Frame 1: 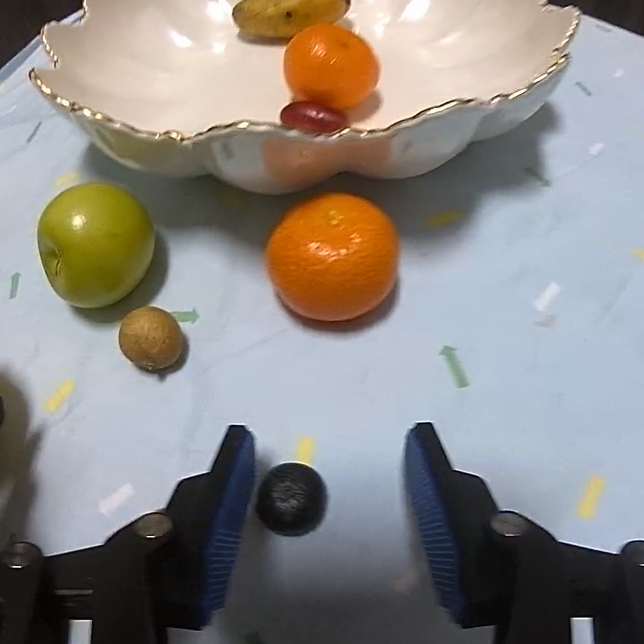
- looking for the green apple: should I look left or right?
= left
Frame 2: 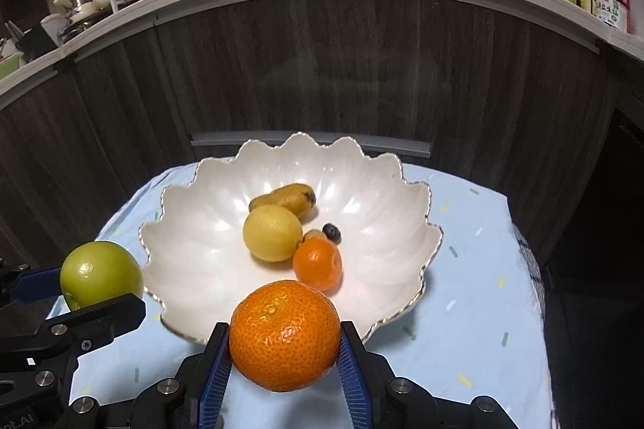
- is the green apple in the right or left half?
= left
